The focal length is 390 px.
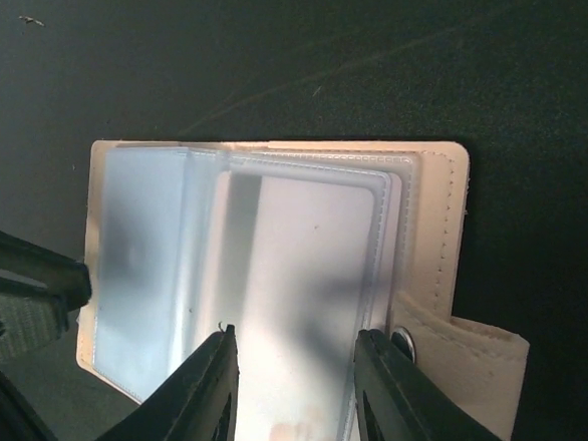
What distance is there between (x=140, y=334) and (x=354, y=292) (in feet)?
0.306

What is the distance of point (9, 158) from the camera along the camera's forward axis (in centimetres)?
24.8

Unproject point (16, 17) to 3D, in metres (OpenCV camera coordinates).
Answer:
(-0.185, -0.135, 0.254)

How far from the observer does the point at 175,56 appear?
15.6 cm

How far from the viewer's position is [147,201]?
151 mm

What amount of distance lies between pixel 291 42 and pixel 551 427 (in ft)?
0.395

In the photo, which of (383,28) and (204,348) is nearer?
(204,348)

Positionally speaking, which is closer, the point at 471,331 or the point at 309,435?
the point at 471,331

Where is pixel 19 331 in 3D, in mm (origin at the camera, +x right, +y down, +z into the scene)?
(-85, 34, 119)

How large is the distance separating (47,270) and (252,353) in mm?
82

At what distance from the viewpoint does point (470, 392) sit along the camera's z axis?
0.280 feet

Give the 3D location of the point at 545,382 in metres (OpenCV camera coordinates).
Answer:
(0.052, 0.034, 0.082)

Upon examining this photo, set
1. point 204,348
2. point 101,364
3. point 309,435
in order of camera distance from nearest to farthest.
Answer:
1. point 204,348
2. point 309,435
3. point 101,364

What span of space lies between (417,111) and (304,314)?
0.061 m

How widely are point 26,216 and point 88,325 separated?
10.0 cm

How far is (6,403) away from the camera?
0.235 m

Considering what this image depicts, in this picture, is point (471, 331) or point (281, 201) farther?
point (281, 201)

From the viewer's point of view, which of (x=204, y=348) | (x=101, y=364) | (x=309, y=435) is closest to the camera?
(x=204, y=348)

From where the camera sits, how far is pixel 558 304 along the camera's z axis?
0.082m

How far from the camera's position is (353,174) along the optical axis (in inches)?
4.05

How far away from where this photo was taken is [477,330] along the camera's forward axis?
3.39 inches

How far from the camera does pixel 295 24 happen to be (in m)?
0.123

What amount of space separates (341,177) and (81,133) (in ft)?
0.509
